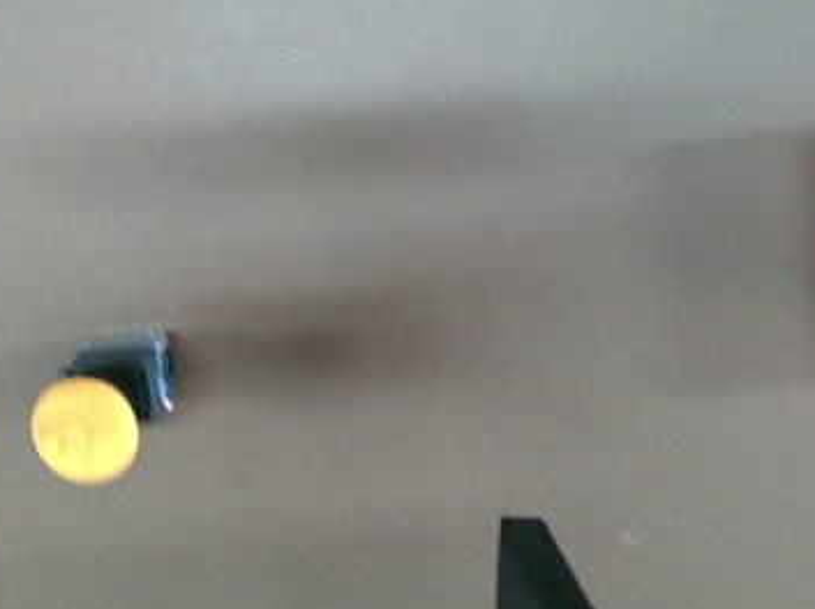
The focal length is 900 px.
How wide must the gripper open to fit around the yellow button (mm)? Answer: Roughly 38 mm.
